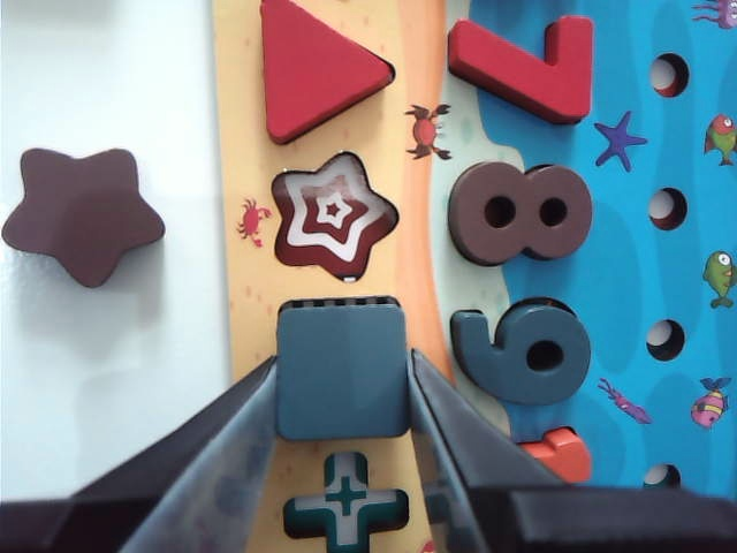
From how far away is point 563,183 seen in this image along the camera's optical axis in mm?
141

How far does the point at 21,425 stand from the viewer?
0.132m

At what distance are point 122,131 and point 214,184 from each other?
0.025m

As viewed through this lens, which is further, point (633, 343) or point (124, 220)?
point (633, 343)

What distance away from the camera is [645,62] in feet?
0.486

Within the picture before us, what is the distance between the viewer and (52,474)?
0.135m

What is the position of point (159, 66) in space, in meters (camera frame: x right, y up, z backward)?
(-0.055, 0.053, -0.133)

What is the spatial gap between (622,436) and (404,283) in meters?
0.081

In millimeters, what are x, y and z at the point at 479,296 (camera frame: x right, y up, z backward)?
(30, -6, -148)

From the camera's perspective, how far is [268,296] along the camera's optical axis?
0.468ft

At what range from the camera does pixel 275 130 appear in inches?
5.18

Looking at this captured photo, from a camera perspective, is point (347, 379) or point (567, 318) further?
point (567, 318)

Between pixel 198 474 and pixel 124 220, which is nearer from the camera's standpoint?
pixel 198 474

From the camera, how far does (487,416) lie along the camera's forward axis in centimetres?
15.2

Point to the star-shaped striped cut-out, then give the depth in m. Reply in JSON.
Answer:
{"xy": [333, 217], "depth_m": 0.145}

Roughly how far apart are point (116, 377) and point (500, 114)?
124mm

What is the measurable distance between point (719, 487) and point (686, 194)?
0.092 meters

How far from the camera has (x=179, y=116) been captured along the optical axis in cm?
13.6
